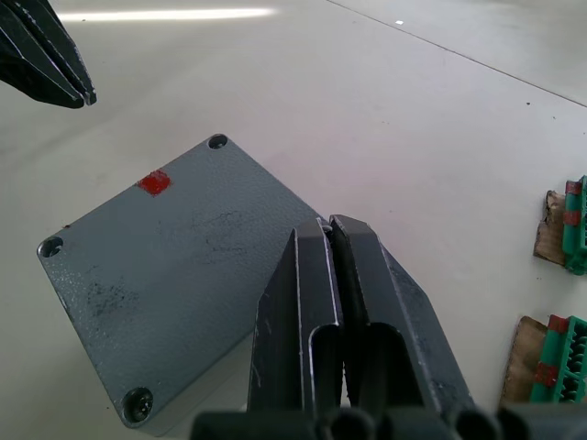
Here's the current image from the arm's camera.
<question>Tell me the depth offset from point (166, 184) to point (373, 216).</question>
<answer>4.8 cm</answer>
<question>Tell me the depth offset from point (285, 192) to point (365, 33).</question>
<answer>15.8 cm</answer>
<question>Tell me the depth offset from point (138, 238) to point (310, 169).</question>
<answer>8.5 cm</answer>
<question>Taking depth into account, what's the distance between point (138, 238) and point (220, 236)?</question>
<answer>2.7 cm</answer>
<question>Point (310, 169) from point (285, 192), distance?</question>
<answer>8.1 cm</answer>
<question>Depth to point (220, 236), please.</question>
<answer>11.0 cm</answer>
<question>Distance of point (373, 216) relative to point (166, 184)?</question>
<answer>9.7 cm</answer>
